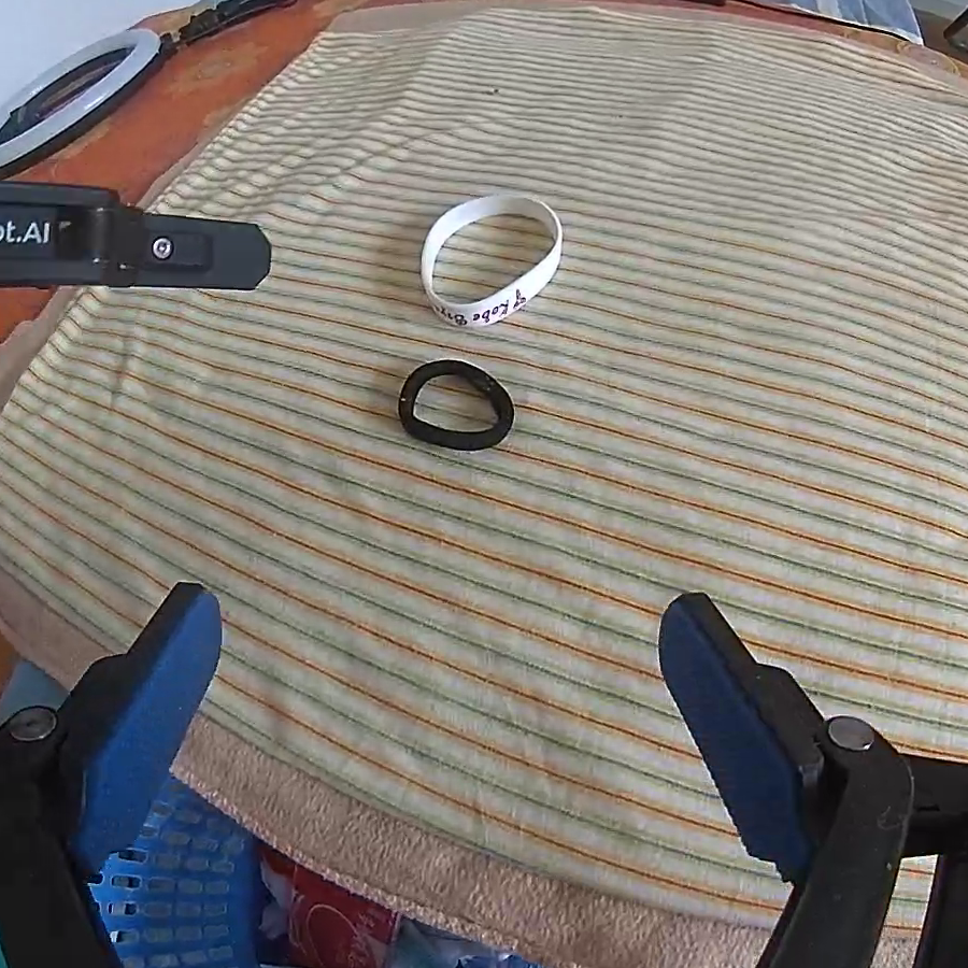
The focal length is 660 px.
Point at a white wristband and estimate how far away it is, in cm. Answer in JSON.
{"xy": [478, 312], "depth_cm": 25.2}
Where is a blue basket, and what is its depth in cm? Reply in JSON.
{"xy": [179, 899], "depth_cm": 30.1}
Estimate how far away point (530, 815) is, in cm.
15.6
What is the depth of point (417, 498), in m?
0.220
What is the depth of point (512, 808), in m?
0.158
